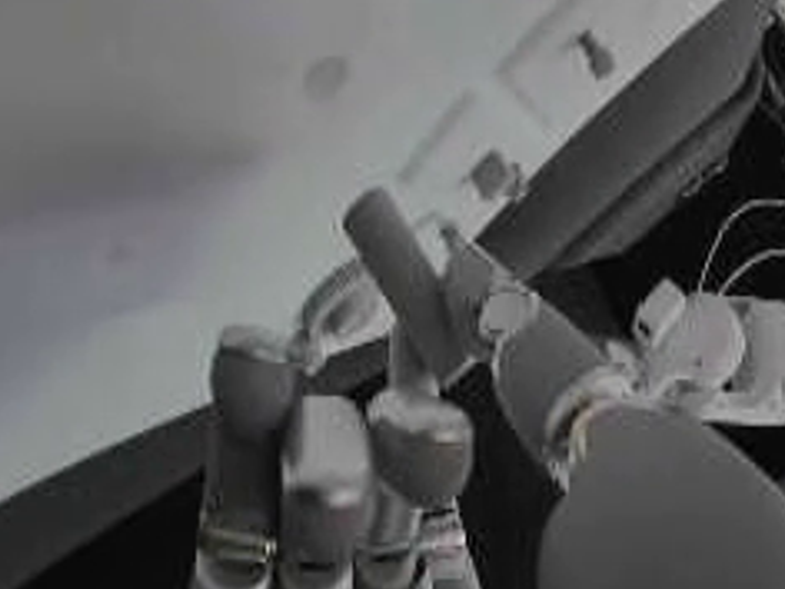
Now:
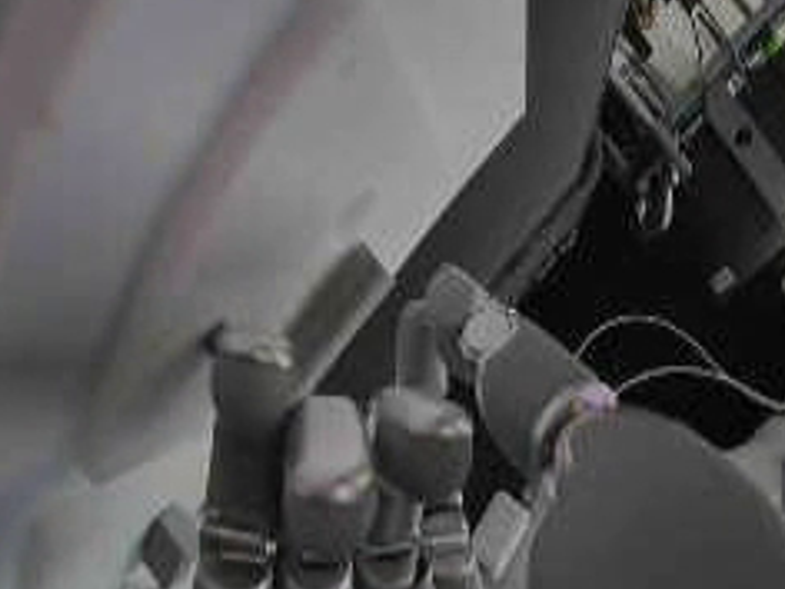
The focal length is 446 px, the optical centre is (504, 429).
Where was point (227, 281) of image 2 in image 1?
[603, 12]
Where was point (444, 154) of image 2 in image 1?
[683, 6]
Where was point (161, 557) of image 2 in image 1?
[489, 177]
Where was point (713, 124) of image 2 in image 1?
out of view
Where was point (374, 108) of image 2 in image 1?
out of view
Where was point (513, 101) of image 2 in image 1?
out of view
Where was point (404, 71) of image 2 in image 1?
out of view
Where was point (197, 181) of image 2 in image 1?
out of view
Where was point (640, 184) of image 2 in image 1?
out of view
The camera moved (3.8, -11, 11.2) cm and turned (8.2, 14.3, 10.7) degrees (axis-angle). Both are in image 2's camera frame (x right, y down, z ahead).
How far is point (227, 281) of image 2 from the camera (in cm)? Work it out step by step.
Match in image 1: (603, 12)
Lens distortion: too large to triangulate
Depth by eye ≈ 9.3 cm
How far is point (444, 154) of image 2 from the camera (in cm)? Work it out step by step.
Match in image 1: (683, 6)
Lens distortion: too large to triangulate
Depth by eye ≈ 16.5 cm
